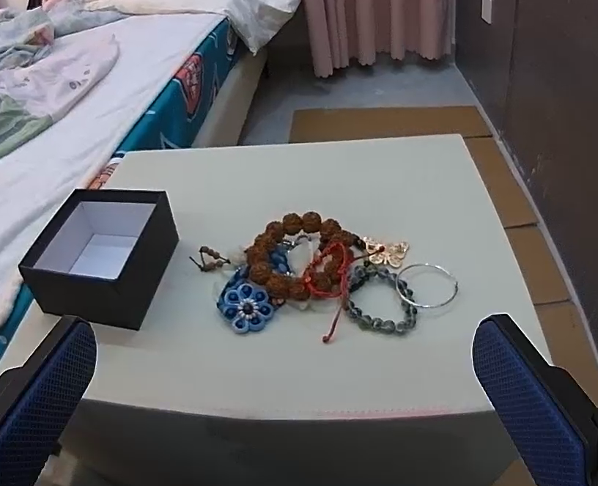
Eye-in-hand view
measured depth of the spot at x=374, y=479 - 35.5 centimeters
closer to camera (the spot at x=162, y=476 vs the spot at x=354, y=52) - the spot at x=162, y=476
sensor-to-spot at x=189, y=54 distance - 89.8 centimeters
the spot at x=275, y=67 range from camera - 185.9 centimeters
distance camera to the spot at x=563, y=158 - 90.6 centimeters
3D distance between the spot at x=189, y=54 and the spot at x=374, y=479 - 87.4 centimeters
range the spot at x=563, y=158 to the spot at x=369, y=341 - 84.6 centimeters
Euclidean distance the spot at x=354, y=52 to the spot at x=162, y=476 - 173.8 centimeters
